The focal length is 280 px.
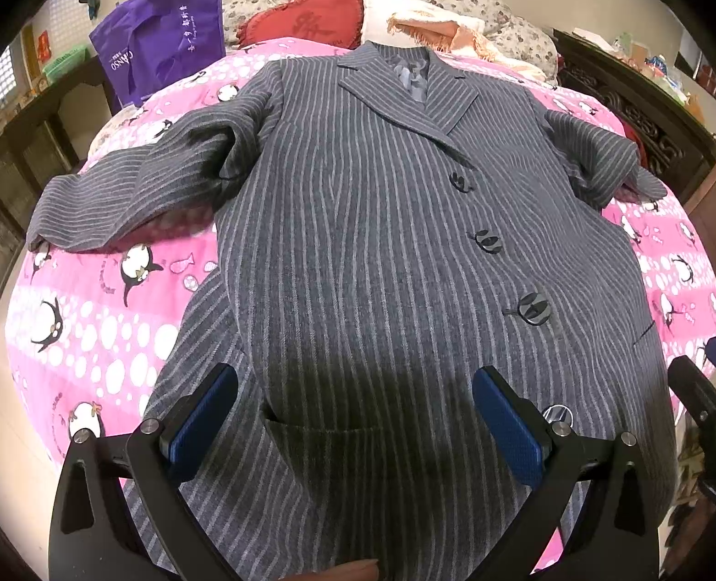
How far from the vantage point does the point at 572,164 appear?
0.254 metres

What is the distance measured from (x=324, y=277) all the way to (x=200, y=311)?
0.250 ft

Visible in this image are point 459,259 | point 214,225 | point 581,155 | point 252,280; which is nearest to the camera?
point 252,280

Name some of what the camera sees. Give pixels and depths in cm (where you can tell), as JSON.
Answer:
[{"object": "pink penguin-print bedspread", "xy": [84, 323]}, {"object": "grey pinstriped coat", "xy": [368, 249], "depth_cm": 17.8}]

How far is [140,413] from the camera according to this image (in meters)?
0.125

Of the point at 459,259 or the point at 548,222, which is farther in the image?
the point at 548,222

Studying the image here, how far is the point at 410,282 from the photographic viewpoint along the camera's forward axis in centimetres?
16.1

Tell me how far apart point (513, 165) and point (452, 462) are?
28.6cm

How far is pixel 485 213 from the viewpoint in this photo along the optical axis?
0.205 meters

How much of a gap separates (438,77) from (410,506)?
43.0cm

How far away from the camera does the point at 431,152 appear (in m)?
0.235

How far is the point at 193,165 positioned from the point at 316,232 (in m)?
0.104

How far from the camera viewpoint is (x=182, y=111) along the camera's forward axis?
0.911 feet

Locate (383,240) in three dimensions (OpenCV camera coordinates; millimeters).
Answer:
(17, -33, 181)

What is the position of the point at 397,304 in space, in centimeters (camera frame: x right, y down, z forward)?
(2.2, 0.8, 15.5)

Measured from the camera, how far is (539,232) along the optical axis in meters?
0.204

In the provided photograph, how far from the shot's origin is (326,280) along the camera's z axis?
6.46 inches

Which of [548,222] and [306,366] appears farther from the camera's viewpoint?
[548,222]
